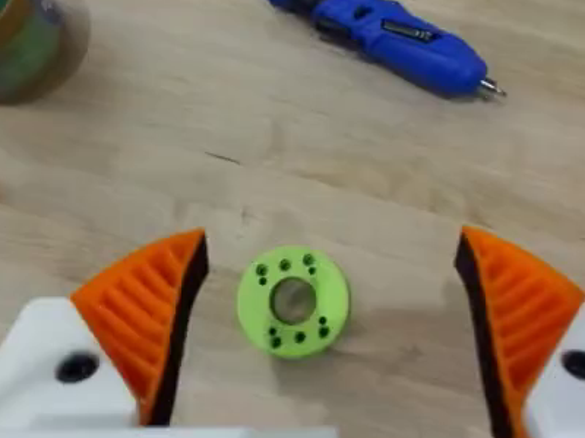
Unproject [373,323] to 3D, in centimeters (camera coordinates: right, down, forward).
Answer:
(6.8, 8.7, 44.2)

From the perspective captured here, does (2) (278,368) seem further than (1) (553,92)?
No

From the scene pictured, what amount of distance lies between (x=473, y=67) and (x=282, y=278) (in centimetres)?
23.2

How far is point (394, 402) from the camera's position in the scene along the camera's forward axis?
43.2 cm

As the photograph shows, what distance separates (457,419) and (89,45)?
1.474ft

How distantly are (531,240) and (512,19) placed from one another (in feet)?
0.679

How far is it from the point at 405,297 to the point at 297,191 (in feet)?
0.421

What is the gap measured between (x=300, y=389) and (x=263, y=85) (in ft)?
0.863

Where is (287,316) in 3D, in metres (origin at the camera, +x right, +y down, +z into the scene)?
(-0.004, 0.080, 0.437)

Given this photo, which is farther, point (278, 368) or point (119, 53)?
point (119, 53)

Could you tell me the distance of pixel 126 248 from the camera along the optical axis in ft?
1.484

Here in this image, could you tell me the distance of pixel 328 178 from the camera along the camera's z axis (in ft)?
1.520

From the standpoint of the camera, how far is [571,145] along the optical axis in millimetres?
468

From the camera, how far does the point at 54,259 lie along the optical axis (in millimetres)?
451

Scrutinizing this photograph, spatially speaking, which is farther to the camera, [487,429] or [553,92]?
[553,92]

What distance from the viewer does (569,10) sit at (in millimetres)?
491

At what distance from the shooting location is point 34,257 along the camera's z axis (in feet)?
1.482

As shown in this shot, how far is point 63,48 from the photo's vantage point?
19.08 inches

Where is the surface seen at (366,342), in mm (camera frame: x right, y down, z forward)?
(61, 103, 440)

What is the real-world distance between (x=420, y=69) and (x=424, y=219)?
0.416 ft

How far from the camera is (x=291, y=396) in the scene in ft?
1.419
